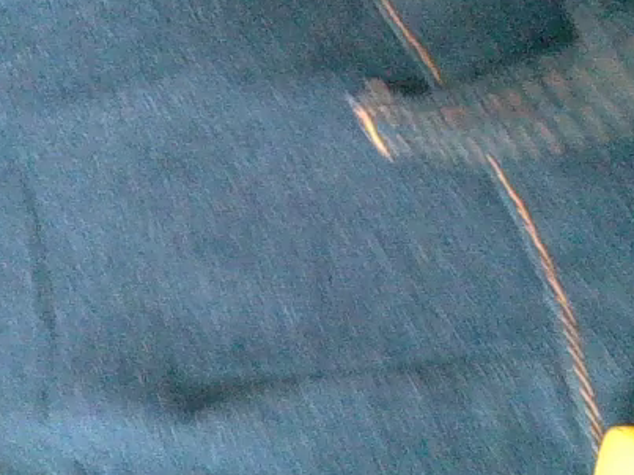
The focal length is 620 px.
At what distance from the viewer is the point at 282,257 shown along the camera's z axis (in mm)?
155

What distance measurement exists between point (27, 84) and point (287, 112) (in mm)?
109

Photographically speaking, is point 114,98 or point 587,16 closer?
point 587,16

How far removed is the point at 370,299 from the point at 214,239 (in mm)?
51

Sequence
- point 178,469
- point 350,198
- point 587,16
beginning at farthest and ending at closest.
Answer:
point 178,469
point 350,198
point 587,16

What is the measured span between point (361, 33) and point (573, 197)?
0.185ft

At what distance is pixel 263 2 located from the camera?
145mm

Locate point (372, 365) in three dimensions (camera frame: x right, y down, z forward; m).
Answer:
(0.013, 0.030, 0.144)

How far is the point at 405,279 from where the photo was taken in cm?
13.6

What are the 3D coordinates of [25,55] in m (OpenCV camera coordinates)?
(-0.098, -0.061, 0.202)

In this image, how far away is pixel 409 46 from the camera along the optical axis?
0.131 m

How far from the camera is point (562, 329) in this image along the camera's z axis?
0.118 metres

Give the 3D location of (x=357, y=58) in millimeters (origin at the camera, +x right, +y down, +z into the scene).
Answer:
(9, -39, 136)

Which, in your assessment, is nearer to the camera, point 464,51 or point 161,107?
point 464,51

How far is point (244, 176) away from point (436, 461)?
82mm

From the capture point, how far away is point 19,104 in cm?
20.9

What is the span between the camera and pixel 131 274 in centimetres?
19.2

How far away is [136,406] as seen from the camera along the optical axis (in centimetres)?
18.7

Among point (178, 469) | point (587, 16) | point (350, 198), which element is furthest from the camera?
point (178, 469)

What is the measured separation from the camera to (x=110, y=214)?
19.4 cm

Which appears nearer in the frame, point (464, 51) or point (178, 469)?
point (464, 51)

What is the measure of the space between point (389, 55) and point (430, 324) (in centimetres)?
5.8

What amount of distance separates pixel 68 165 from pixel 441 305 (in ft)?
0.441
